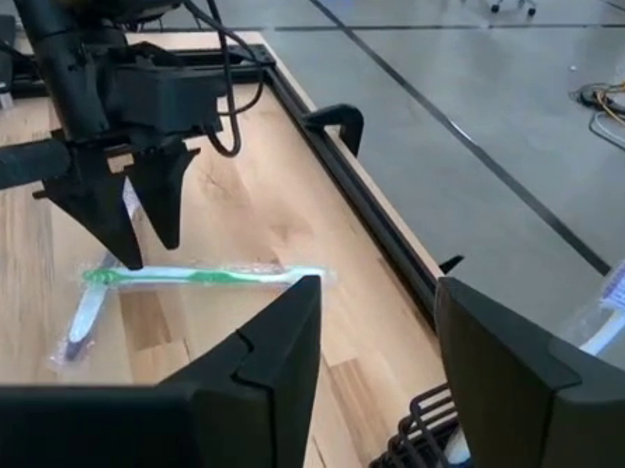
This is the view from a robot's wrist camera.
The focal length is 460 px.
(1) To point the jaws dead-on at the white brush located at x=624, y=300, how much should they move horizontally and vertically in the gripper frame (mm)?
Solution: 109 millimetres to the right, 43 millimetres down
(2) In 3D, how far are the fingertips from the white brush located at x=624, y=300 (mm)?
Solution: 135 millimetres
